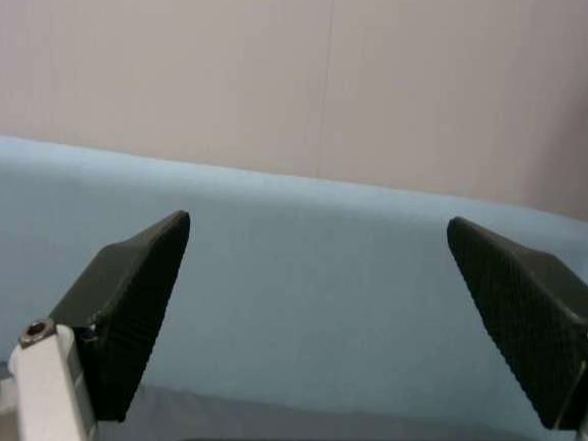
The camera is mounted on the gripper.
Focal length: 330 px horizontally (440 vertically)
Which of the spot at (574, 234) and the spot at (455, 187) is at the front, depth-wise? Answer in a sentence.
The spot at (574, 234) is nearer.

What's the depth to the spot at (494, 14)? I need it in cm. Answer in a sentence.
It's 74.0 cm away.

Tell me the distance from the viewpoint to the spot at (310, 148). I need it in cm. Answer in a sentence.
That's 80.0 cm.

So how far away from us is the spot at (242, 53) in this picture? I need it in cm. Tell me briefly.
Roughly 76.7 cm.

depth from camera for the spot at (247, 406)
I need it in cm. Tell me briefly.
72.5 cm, roughly.

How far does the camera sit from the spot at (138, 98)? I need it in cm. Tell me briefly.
78.8 cm, roughly.

